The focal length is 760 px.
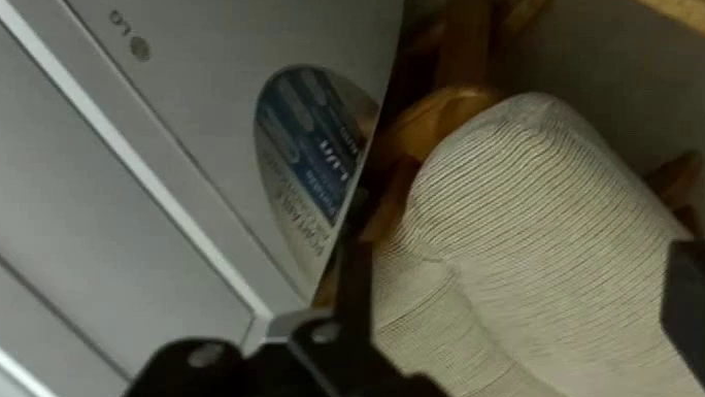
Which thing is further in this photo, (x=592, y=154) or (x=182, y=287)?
(x=592, y=154)

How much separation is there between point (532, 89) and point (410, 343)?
1.567 ft

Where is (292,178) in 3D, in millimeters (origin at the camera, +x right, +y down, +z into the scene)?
(-45, -15, 571)

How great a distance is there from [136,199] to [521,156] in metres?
0.34

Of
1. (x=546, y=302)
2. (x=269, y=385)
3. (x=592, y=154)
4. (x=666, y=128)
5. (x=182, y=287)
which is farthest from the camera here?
(x=666, y=128)

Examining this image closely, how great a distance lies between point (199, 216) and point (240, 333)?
80 mm

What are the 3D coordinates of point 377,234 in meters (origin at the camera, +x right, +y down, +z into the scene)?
(0.024, 0.034, 0.710)

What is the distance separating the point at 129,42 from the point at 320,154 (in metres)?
0.20

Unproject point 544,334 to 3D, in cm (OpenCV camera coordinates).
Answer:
(20.0, 14.1, 77.9)

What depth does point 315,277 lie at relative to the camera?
22.29 inches

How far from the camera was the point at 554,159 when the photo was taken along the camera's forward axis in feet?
2.13

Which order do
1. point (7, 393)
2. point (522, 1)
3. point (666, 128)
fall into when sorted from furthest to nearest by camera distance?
1. point (666, 128)
2. point (522, 1)
3. point (7, 393)

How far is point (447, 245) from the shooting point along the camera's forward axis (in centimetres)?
73.1

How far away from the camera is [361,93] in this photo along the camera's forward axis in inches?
27.73

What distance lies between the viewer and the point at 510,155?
0.65 meters

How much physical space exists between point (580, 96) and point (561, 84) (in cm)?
3.6

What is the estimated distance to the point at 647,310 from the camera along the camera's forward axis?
2.365 feet

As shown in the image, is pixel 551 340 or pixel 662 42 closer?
pixel 551 340

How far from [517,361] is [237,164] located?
47.1cm

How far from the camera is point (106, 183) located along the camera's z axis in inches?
16.87

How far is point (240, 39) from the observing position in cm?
55.9

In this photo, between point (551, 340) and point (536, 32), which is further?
point (536, 32)

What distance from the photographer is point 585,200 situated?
0.66 meters
